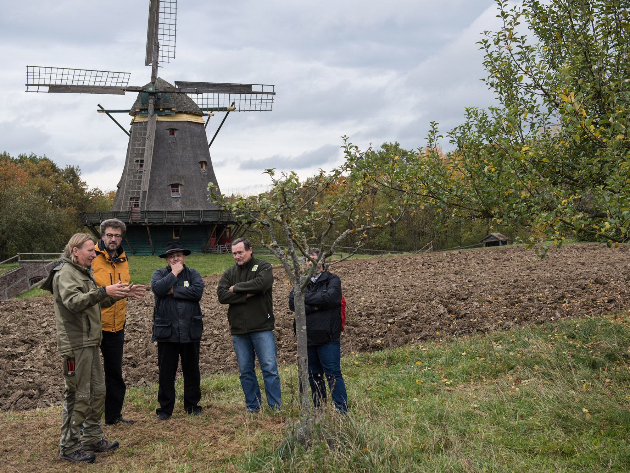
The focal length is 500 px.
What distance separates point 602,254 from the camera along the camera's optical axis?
19.0 m

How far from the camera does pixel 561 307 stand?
10.2m

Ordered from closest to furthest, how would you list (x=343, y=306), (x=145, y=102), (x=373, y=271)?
(x=343, y=306) → (x=373, y=271) → (x=145, y=102)

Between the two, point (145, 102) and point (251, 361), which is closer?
point (251, 361)

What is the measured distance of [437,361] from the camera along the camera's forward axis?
7.45m

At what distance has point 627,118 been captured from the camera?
4112 millimetres

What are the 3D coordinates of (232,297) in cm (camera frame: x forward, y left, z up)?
(557, 91, -67)

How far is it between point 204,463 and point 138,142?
2691 centimetres

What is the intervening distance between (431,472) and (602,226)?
2.80m

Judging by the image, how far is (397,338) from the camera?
9232mm

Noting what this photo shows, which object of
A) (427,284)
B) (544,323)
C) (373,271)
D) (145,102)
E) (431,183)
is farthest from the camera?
(145,102)

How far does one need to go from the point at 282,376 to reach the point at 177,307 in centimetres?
212

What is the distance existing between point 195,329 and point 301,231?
65.7 inches

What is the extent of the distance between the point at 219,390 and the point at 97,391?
93.4 inches

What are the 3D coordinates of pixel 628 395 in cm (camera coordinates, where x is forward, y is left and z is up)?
(503, -321, -162)

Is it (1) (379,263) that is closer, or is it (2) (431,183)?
(2) (431,183)

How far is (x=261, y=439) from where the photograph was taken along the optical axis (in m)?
4.54

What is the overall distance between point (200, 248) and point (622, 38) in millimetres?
26562

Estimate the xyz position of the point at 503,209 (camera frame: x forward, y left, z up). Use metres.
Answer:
(6.61, -2.52, 0.37)

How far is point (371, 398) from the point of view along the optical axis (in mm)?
5884

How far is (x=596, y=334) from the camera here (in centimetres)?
773

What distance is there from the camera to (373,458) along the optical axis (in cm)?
385

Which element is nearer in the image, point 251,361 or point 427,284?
point 251,361
